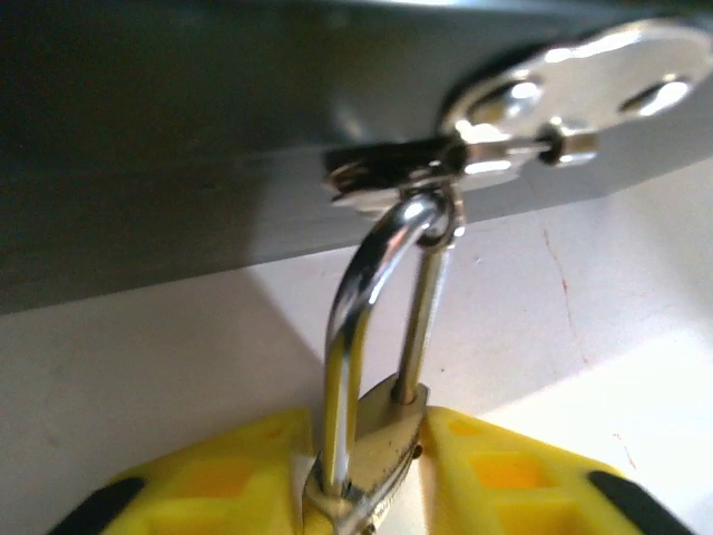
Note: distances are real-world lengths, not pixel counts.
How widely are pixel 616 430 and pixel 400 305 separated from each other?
83 millimetres

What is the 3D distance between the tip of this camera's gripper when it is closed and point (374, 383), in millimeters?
13

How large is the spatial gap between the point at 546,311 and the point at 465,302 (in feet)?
0.10

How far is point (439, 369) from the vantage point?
0.11 metres

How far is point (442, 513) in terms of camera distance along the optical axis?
2.71 inches

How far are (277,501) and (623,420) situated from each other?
0.12m

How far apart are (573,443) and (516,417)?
0.073 feet

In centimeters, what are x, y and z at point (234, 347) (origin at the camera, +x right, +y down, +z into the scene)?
(-2.6, 1.7, 9.3)

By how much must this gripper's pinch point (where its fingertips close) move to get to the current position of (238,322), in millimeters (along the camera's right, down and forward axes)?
(-27, -23, 1)

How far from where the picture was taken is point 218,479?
72 millimetres

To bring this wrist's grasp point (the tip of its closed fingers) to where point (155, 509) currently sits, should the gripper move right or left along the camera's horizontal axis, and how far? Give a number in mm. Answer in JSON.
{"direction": "left", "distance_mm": 28}

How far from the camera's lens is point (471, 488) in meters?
0.06

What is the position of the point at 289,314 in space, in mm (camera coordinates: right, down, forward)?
(-15, 11, 99)

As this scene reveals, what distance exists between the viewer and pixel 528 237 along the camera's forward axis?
132 mm

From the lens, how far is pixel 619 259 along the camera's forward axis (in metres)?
0.15

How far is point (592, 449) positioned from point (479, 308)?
56mm

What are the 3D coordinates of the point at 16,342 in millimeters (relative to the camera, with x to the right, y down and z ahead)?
(-62, 14, 79)

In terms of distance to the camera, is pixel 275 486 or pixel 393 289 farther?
pixel 393 289

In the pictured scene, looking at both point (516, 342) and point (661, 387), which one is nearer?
point (516, 342)

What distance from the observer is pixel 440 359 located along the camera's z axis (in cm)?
11.3

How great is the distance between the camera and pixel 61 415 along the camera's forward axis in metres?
0.08

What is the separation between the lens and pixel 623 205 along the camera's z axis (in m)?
0.15

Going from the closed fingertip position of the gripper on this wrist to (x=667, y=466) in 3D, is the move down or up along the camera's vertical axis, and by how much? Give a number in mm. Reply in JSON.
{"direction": "down", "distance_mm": 29}

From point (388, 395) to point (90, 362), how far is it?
0.06 metres

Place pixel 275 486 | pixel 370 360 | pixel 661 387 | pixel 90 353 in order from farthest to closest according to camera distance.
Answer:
pixel 661 387 → pixel 370 360 → pixel 90 353 → pixel 275 486

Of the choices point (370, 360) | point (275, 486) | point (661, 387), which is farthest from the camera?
point (661, 387)

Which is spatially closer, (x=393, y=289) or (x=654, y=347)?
(x=393, y=289)
